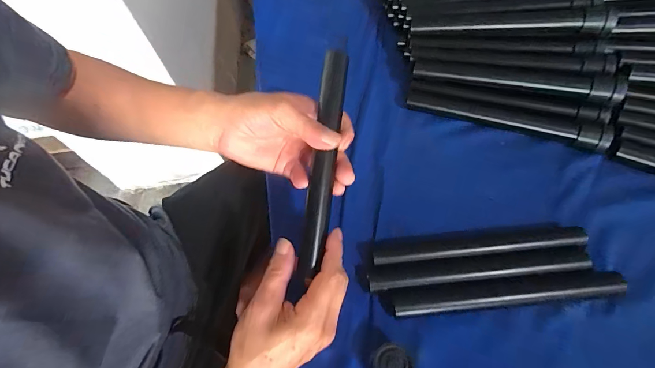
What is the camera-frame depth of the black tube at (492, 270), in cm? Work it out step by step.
Opposite edges: (368, 280), (588, 256)
True size parallel to the image plane ~ 22.7 cm
Size in pixels = sqrt((588 - 368)**2 + (280 - 256)**2) = 221 px
Focal length ~ 330 px
Depth = focal length * true size / size in pixels = 330 * 22.7 / 221 = 33.9 cm
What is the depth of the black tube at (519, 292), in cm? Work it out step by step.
Opposite edges: (386, 306), (626, 281)
True size parallel to the image plane ~ 23.9 cm
Size in pixels = sqrt((626 - 386)**2 + (306 - 281)**2) = 241 px
Depth = focal length * true size / size in pixels = 330 * 23.9 / 241 = 32.7 cm
